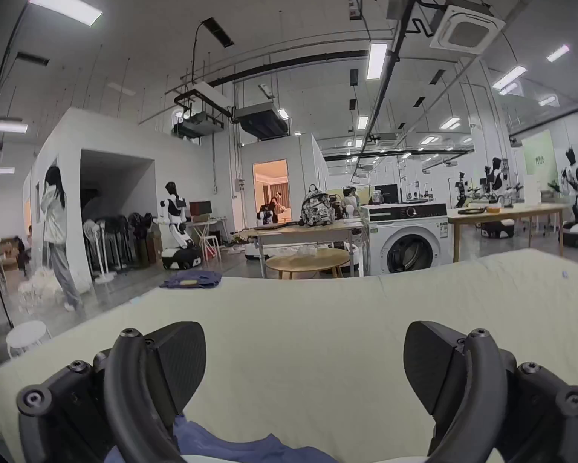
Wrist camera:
### From the camera, how far is the spot at pixel [260, 131]?
Maybe 5.61 meters.

### The spot at pixel [200, 52] or the spot at pixel [155, 222]: which one is farther away from the camera?
The spot at pixel [200, 52] is further away.

### Is it the spot at pixel [196, 199] or the spot at pixel [385, 381] that's closer to the camera?
the spot at pixel [385, 381]

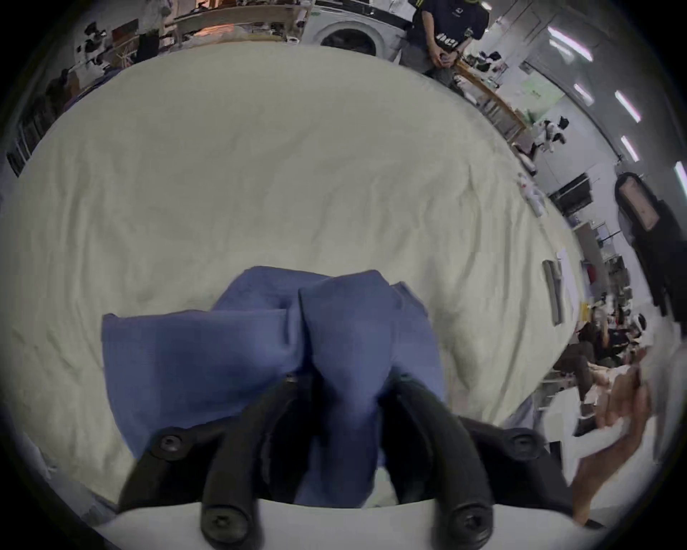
### From the camera, how far is the spot at pixel [336, 128]?
Maybe 0.22 meters.

### The spot at pixel [500, 204] or the spot at pixel [323, 131]: which one is farther away from the camera?
The spot at pixel [500, 204] is further away.

### Is it the spot at pixel [355, 256] or the spot at pixel [407, 202] that's closer to the camera?
the spot at pixel [355, 256]

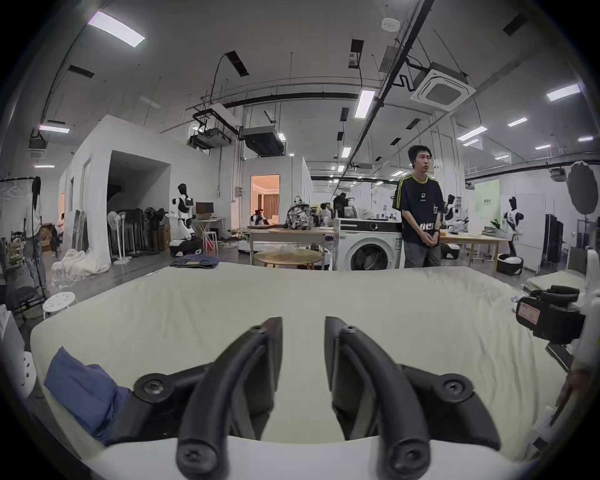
### From the camera, how far is the spot at pixel [430, 294]?
Maybe 0.61 meters.

### The spot at pixel [446, 219] or the spot at pixel [438, 130]: which one is farther away from the camera?
The spot at pixel [438, 130] is further away.

### Is it the spot at pixel [304, 164] or the spot at pixel [149, 235] that's closer to the camera?
the spot at pixel [149, 235]

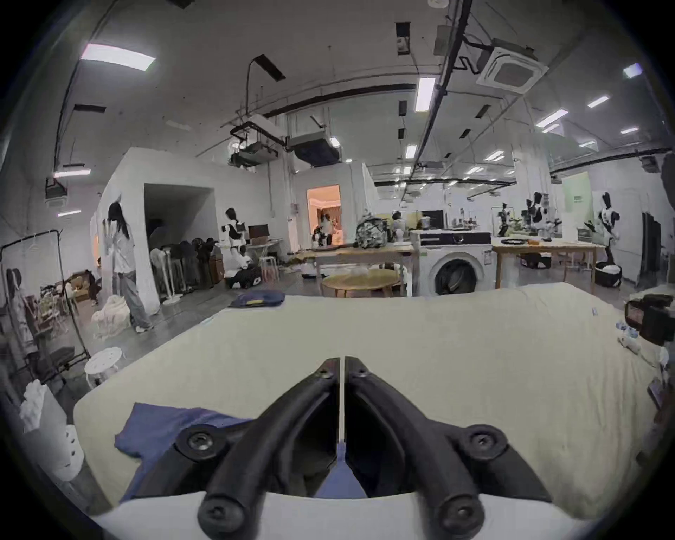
### From the camera, how far is the spot at pixel [214, 399]?
Maybe 0.35 meters.

### The spot at pixel [341, 180] or the spot at pixel [461, 372]: which one is farther away from the camera?
The spot at pixel [341, 180] is further away.

### Is it the spot at pixel [318, 155] or the spot at pixel [348, 277] that's closer to the camera?
the spot at pixel [348, 277]

